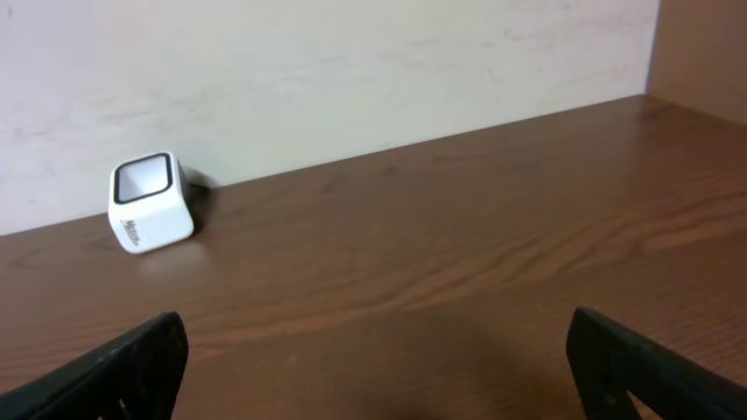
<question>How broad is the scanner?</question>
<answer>8.9 centimeters</answer>
